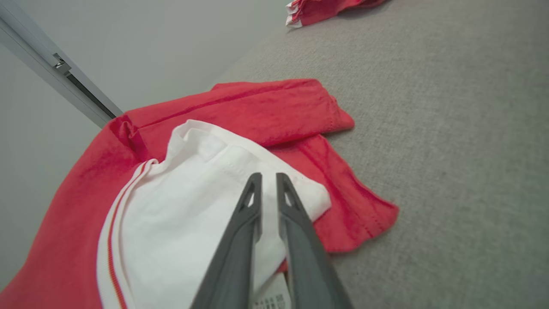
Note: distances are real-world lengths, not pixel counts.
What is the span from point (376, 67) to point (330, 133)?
0.086m

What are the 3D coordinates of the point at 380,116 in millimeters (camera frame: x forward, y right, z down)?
(140, 72, -33)

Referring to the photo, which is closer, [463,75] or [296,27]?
[463,75]

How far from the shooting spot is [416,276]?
8.2cm

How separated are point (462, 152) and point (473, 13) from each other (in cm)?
19.1

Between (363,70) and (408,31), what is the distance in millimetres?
77

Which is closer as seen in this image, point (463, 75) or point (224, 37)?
point (463, 75)

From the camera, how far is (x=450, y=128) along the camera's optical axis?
4.66 inches

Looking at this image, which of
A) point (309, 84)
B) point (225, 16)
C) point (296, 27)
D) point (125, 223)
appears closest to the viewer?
point (125, 223)

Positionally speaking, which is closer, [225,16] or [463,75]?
[463,75]

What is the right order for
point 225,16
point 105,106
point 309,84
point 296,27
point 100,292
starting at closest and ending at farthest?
point 100,292, point 309,84, point 296,27, point 105,106, point 225,16

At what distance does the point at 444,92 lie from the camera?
136 millimetres

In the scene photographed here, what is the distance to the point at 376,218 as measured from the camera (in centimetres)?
9.7

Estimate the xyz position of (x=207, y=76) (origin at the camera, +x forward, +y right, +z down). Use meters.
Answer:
(0.618, -0.192, -0.261)

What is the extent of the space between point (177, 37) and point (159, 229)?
22.78 inches

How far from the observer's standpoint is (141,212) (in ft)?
0.400

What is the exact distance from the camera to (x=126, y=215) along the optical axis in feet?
0.410

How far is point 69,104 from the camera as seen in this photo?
1.426ft

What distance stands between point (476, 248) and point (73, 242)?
21.1 centimetres

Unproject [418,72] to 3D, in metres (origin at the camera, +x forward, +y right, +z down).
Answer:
(0.155, 0.112, -0.070)

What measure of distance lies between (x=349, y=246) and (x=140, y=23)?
0.615 meters

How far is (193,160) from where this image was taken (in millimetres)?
135

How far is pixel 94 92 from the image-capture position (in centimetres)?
45.0
